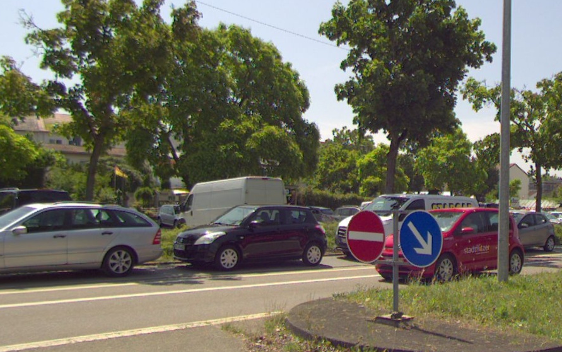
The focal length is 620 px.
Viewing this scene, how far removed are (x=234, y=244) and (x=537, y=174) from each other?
1796cm

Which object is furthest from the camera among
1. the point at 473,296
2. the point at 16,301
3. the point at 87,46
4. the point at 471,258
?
the point at 87,46

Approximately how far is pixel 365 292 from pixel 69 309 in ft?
13.4

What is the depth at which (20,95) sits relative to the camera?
14.4m

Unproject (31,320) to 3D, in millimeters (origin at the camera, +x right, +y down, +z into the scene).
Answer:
(-2976, 1697, 8063)

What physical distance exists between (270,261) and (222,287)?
208 inches

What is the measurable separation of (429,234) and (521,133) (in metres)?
22.1

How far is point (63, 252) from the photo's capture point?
493 inches

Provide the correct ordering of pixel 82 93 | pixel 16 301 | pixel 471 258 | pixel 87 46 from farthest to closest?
1. pixel 82 93
2. pixel 87 46
3. pixel 471 258
4. pixel 16 301

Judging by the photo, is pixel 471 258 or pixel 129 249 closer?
pixel 471 258

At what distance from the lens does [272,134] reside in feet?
129

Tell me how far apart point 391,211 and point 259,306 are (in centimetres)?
923

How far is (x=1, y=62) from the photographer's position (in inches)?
596

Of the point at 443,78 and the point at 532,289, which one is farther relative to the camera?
the point at 443,78

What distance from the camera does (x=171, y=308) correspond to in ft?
29.2

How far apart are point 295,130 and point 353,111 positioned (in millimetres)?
25159

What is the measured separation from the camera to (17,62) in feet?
46.5

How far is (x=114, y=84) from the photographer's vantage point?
52.0 ft

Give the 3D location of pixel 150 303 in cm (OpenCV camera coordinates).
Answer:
(-185, 178, 934)

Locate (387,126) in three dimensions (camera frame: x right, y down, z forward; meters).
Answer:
(3.62, -1.62, 20.82)

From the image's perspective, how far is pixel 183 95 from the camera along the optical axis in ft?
131

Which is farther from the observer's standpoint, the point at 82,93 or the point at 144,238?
the point at 82,93

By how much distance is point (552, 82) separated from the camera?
2624cm
